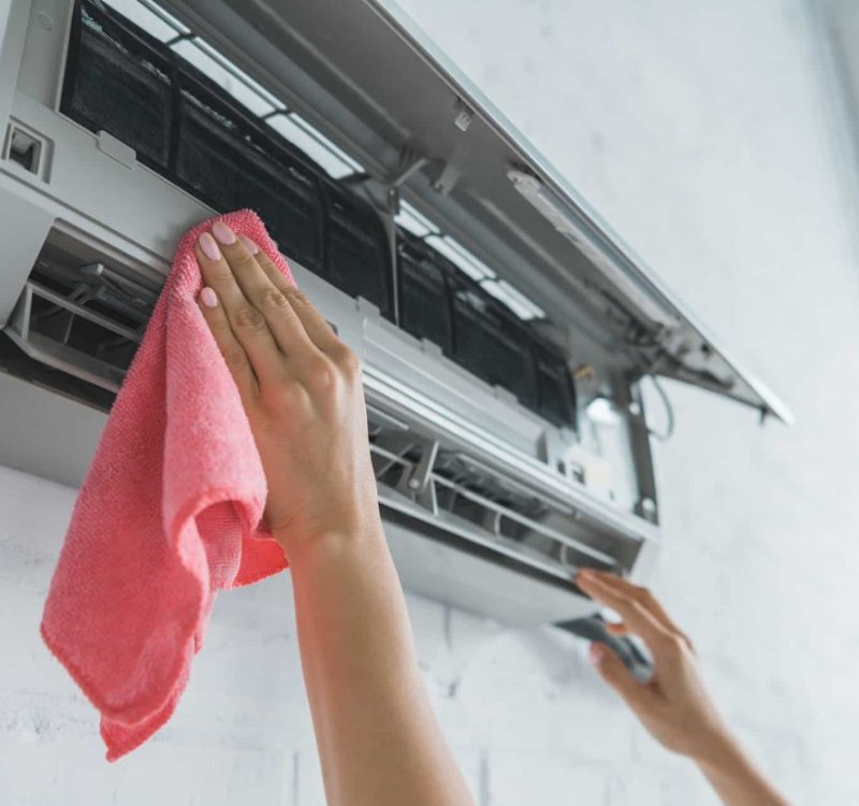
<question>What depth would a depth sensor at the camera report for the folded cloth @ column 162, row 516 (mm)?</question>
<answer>835</answer>
